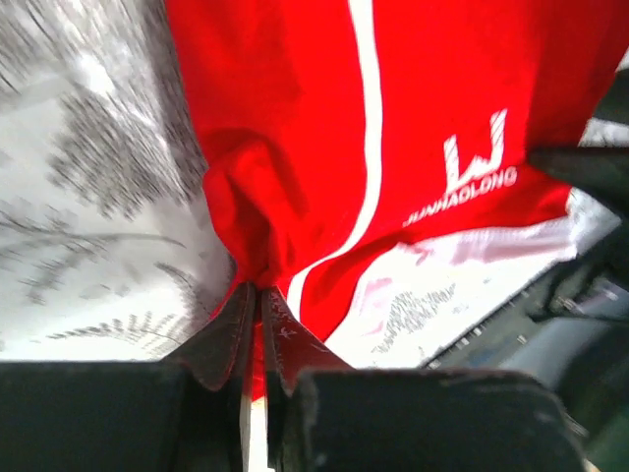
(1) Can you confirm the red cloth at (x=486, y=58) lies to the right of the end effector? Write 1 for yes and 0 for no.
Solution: 1
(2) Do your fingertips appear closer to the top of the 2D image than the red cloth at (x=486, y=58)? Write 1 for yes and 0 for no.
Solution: 0.
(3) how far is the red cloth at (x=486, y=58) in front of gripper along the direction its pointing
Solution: Close to 6.8 centimetres.
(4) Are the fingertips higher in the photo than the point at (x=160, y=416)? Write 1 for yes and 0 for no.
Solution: 1.
